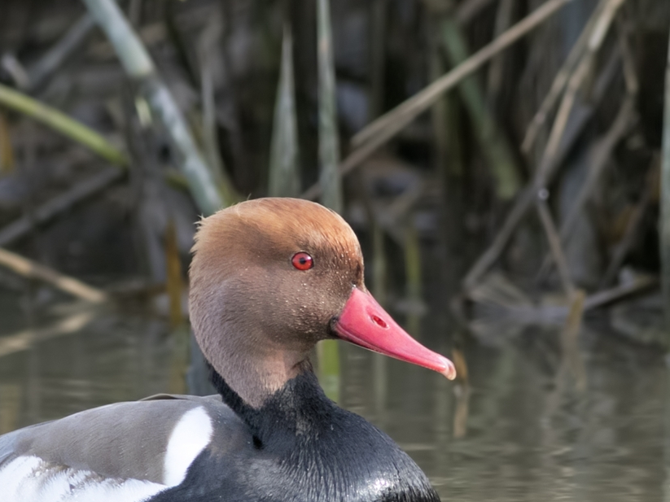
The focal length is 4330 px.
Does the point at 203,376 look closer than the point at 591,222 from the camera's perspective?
Yes

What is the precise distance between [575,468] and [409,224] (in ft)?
28.4

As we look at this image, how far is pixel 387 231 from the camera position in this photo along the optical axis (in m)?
23.5

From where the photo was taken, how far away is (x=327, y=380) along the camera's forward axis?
16244 millimetres

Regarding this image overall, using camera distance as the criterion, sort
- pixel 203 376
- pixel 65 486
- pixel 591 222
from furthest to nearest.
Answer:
pixel 591 222, pixel 203 376, pixel 65 486

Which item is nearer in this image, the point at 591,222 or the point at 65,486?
the point at 65,486

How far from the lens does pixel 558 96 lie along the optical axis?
56.1 feet

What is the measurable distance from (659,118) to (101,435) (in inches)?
283

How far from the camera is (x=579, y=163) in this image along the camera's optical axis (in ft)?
61.0

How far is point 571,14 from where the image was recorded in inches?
706

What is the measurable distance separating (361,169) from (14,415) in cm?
657

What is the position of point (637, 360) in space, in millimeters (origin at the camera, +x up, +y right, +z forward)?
(-424, 1178, 16820)

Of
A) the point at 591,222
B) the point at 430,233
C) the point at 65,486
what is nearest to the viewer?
the point at 65,486

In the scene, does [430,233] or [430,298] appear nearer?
[430,298]

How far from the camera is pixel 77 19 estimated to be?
27.0 meters

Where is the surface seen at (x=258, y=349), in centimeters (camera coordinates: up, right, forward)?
(-25, -19, 1088)

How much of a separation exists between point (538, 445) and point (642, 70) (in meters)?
4.04

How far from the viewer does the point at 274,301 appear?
10.8 metres

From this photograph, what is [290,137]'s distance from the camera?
50.8 ft

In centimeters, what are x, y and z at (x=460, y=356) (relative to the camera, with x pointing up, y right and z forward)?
(-38, 45, 1565)

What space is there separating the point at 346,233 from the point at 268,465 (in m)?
0.76

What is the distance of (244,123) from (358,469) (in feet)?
42.5

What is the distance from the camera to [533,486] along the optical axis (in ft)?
38.7
